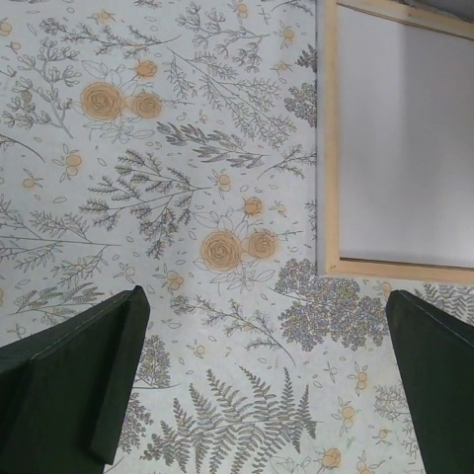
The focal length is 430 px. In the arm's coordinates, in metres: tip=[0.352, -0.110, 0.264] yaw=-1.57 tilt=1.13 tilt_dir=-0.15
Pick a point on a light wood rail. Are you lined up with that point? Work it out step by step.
Light wood rail: pixel (326, 149)
Spot straight below the gripper: (186, 323)
Error right in the picture ~ 0.139 m
Error up in the picture ~ 0.185 m
Picture right, in the arm's axes = (cos(yaw), sin(yaw)) = (cos(-1.57), sin(-1.57)) = (0.001, -1.000)
Picture up, in the arm's axes = (-sin(yaw), cos(yaw)) = (1.000, 0.001)
Move = error right * picture right + error up * picture up = 0.139 * (0.001, -1.000) + 0.185 * (1.000, 0.001) = (0.185, -0.139) m
New position = tip + move = (0.352, -0.110) + (0.185, -0.139) = (0.537, -0.249) m
Distance to move = sqrt(0.185**2 + (-0.139)**2) = 0.231 m
Lined up (within 0.02 m)? 0.231 >= 0.02, so no
